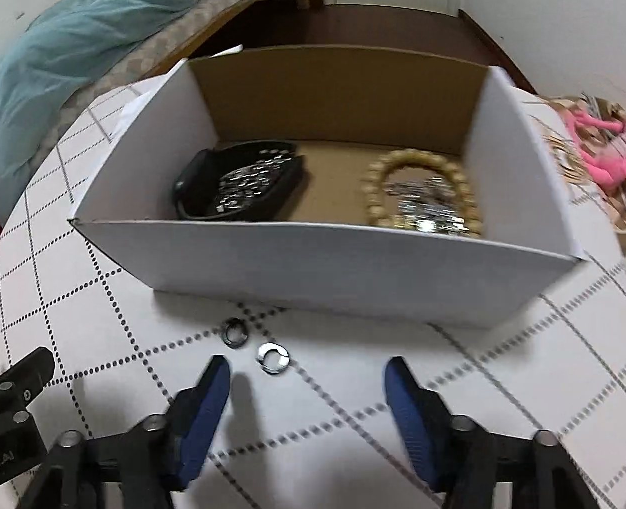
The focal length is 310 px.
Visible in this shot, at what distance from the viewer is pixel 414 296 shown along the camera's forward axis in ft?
0.352

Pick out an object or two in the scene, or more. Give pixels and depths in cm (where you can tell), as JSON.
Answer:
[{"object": "silver ring", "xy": [273, 357]}, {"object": "wooden bead bracelet", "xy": [419, 193]}, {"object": "white cardboard box", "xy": [310, 263], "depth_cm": 9.6}, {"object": "dark ring", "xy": [235, 332]}, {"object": "pink plush toy", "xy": [619, 143]}]

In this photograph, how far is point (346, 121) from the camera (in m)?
0.177

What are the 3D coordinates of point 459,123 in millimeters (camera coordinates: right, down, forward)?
(88, -81, 159)

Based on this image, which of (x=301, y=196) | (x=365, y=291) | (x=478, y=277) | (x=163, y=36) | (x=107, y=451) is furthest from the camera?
(x=163, y=36)

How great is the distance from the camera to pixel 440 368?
122 mm

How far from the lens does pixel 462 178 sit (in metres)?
0.161

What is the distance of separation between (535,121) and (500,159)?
6.21 inches

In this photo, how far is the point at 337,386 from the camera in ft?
0.401

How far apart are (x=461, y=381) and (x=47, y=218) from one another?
12.95 inches

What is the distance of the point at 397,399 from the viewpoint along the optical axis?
0.309ft

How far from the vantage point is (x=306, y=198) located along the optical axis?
0.171 meters

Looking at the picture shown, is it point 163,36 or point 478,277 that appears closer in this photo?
point 478,277

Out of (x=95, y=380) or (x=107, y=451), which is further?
(x=95, y=380)

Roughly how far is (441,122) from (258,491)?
215mm

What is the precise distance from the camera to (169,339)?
0.454 feet

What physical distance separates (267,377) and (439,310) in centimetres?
7.9

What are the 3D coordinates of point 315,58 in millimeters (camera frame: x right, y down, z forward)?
(2, -107, 143)
